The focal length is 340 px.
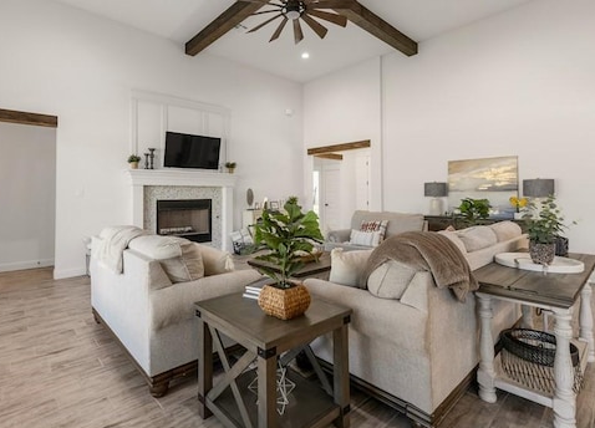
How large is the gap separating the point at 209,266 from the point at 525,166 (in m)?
4.94

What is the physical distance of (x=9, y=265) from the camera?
523 cm

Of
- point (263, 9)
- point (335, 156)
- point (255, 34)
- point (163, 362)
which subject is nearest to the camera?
point (163, 362)

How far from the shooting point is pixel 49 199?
18.6 feet

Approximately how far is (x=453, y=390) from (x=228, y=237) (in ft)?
17.3

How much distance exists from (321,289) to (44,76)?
16.5 feet

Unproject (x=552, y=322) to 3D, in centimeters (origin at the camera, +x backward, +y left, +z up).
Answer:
(-339, -236, -100)

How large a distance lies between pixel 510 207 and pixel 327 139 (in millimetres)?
3927

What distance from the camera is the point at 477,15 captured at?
5.26m

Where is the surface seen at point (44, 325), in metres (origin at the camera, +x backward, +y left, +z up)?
(-3.11, 2.37, -1.03)

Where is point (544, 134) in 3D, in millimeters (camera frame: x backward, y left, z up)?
(-4988, -3542, 1166)

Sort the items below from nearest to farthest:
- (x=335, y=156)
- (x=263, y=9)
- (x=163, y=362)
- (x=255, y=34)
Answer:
1. (x=163, y=362)
2. (x=263, y=9)
3. (x=255, y=34)
4. (x=335, y=156)

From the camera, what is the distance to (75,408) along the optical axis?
197cm

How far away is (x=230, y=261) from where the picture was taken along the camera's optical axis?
103 inches

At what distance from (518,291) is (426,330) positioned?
59cm

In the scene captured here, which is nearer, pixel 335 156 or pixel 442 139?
pixel 442 139

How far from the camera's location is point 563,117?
15.8 feet

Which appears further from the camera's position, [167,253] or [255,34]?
[255,34]

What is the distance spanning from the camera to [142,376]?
7.54 ft

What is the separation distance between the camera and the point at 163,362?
2128 millimetres

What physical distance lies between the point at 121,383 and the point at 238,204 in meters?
4.98

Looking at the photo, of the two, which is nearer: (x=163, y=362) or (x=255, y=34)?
(x=163, y=362)

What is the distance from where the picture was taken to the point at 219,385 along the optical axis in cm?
184
